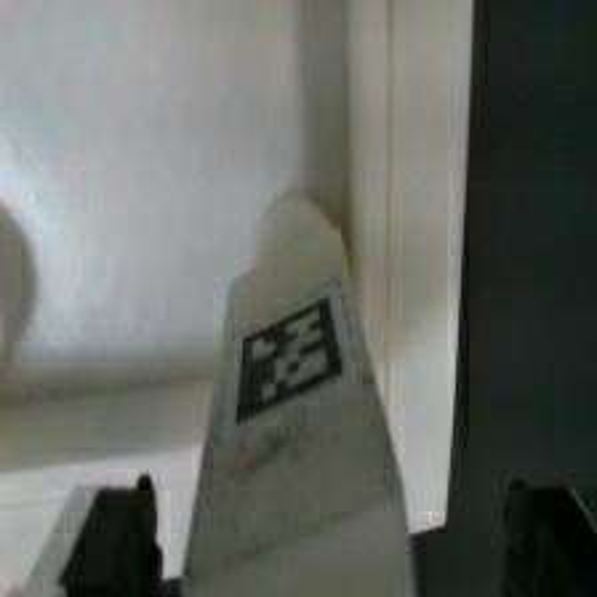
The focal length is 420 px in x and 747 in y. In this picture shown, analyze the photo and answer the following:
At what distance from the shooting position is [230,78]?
12.8cm

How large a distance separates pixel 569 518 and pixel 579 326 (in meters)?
0.105

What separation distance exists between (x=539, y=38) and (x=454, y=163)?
0.168 feet

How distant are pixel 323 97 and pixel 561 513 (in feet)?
0.292

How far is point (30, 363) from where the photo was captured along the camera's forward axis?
0.143m

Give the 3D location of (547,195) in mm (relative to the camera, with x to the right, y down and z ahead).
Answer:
(85, -19, 148)

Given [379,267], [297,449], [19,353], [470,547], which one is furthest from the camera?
[470,547]

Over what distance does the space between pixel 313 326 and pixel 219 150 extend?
0.062 metres

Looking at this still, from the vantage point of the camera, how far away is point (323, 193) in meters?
0.137

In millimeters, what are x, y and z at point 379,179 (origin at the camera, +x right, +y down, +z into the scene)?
(20, -17, 112)

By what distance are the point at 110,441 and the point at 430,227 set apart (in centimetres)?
10.2

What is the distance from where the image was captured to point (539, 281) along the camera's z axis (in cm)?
15.4

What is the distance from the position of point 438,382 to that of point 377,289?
1.04 inches

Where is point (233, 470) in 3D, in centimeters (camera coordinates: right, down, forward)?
(-1.1, 1.6, 6.9)

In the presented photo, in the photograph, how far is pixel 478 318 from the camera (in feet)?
0.510

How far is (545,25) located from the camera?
13.5cm

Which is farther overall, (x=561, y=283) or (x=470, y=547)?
(x=470, y=547)

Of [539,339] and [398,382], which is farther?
[539,339]

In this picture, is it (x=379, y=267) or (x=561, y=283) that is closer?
(x=379, y=267)

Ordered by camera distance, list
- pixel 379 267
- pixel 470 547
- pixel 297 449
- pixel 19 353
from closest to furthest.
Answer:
pixel 297 449
pixel 379 267
pixel 19 353
pixel 470 547

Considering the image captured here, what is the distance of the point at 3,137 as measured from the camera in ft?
0.416

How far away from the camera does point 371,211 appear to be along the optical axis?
114 mm

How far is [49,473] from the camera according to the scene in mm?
125
